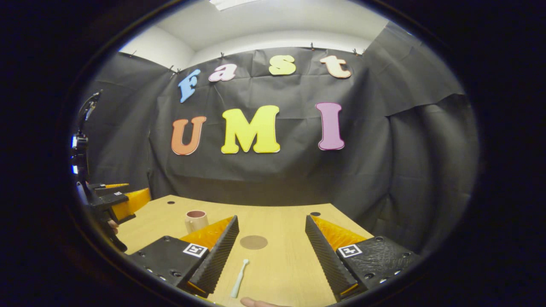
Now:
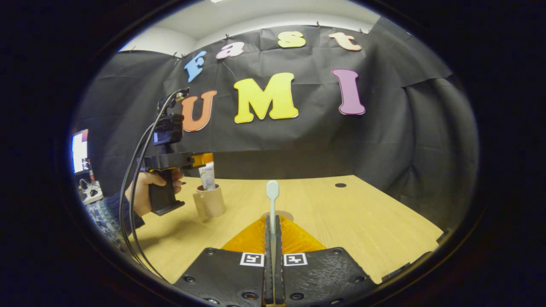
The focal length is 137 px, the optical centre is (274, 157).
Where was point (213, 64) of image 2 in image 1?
[205, 86]
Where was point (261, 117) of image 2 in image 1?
[245, 149]
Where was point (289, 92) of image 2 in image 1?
[273, 127]
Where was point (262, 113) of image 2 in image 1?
[246, 146]
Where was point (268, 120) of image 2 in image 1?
[252, 153]
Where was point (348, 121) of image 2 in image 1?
[327, 155]
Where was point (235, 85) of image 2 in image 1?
[223, 114]
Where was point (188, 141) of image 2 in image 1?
[178, 164]
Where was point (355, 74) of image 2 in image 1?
[338, 107]
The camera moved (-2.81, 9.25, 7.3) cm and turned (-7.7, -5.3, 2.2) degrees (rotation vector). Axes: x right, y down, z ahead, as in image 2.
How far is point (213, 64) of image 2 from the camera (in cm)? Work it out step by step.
Same point in image 1: (205, 86)
Lens distortion: too large to triangulate
Depth by eye: about 75.0 cm
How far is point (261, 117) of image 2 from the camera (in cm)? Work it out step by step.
Same point in image 1: (245, 149)
Lens distortion: too large to triangulate
Depth by eye: about 71.7 cm
